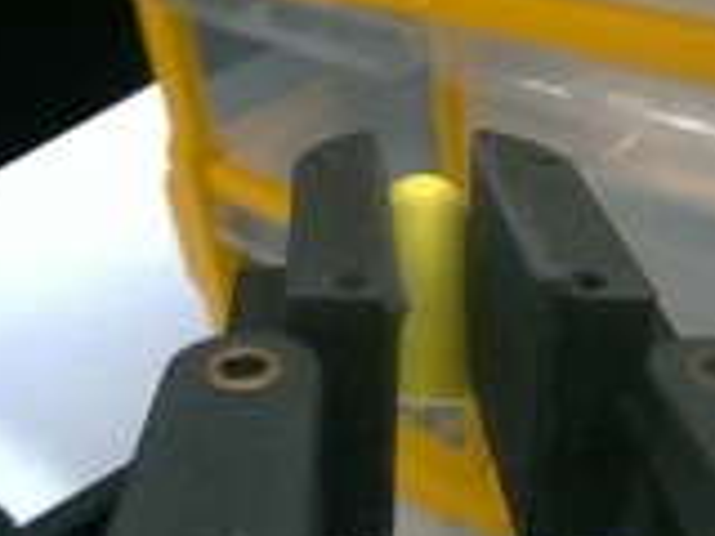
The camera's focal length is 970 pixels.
Question: Camera-to-spot at (109,301) range?
Options: 20.0 inches | 12.5 inches
Answer: 20.0 inches

Question: Could you estimate how far the spot at (690,225) is from the camera?
Options: 5.7 inches | 9.3 inches
Answer: 9.3 inches

Question: How far would I have to move to get from the spot at (350,167) to the spot at (574,91) in a straight line?
Options: 3.8 inches | 5.8 inches
Answer: 5.8 inches

Question: Report the depth value at the spot at (234,131).
Options: 6.1 inches | 9.2 inches | 14.0 inches
Answer: 14.0 inches

Question: How far away from the viewer does the spot at (578,399) sit?
Options: 1.6 inches | 3.1 inches
Answer: 3.1 inches

Question: Which has more distance from the camera: the spot at (350,167) or the spot at (574,91)?
Options: the spot at (574,91) | the spot at (350,167)
Answer: the spot at (574,91)

Question: If I'm looking through this camera, how far away is the spot at (672,502)?
Options: 4.1 inches | 6.4 inches | 2.7 inches | 1.7 inches
Answer: 2.7 inches

